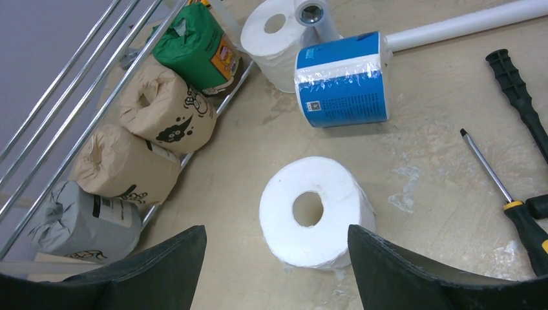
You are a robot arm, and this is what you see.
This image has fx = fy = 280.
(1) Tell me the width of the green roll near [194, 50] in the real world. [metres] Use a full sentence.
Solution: The span of the green roll near [194, 50] from edge to edge is 0.134 metres.
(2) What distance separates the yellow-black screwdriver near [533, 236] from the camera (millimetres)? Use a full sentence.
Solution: The yellow-black screwdriver near [533, 236] appears at a camera distance of 265 millimetres.
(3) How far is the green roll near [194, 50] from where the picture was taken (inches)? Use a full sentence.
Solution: Seen from the camera, the green roll near [194, 50] lies at a depth of 15.9 inches.
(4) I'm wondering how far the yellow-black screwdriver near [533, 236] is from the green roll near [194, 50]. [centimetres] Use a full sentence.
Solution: A straight line from the green roll near [194, 50] to the yellow-black screwdriver near [533, 236] would be 45.3 centimetres long.
